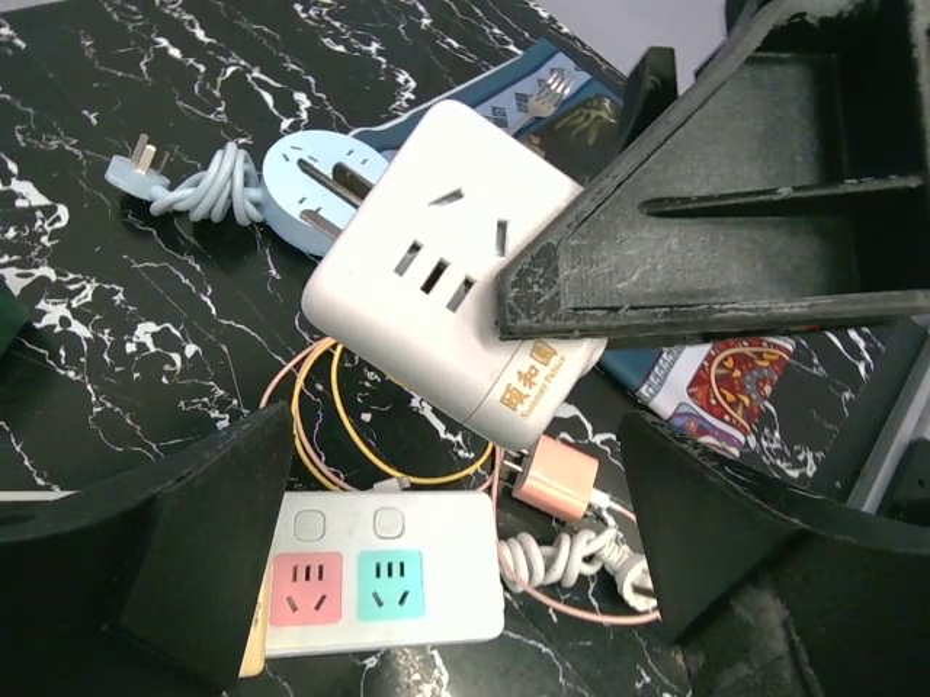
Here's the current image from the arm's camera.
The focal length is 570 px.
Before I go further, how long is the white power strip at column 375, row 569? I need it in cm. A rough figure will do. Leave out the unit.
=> 12
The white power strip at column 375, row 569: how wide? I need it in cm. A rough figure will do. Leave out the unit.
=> 8
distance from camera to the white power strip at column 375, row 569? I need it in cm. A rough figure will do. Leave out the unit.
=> 29
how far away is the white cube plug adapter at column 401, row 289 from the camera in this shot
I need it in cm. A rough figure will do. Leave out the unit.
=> 11
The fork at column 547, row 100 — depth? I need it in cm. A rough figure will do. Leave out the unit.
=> 57
